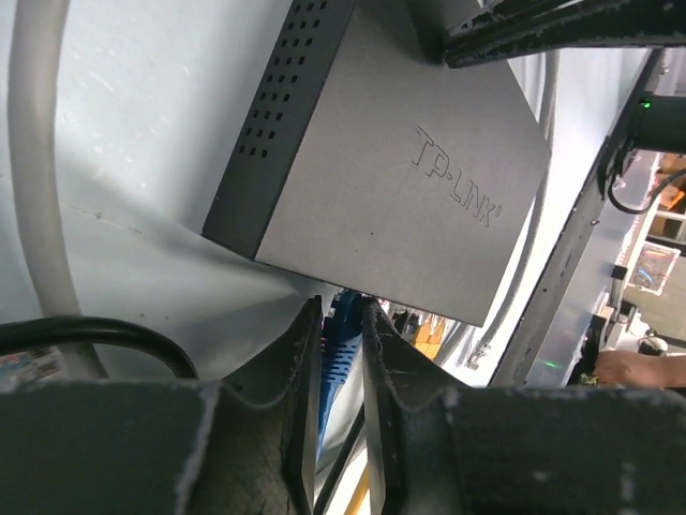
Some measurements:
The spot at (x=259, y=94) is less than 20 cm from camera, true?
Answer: yes
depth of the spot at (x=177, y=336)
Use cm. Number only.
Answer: 11.8
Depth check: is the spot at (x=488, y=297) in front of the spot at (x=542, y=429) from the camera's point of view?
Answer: no
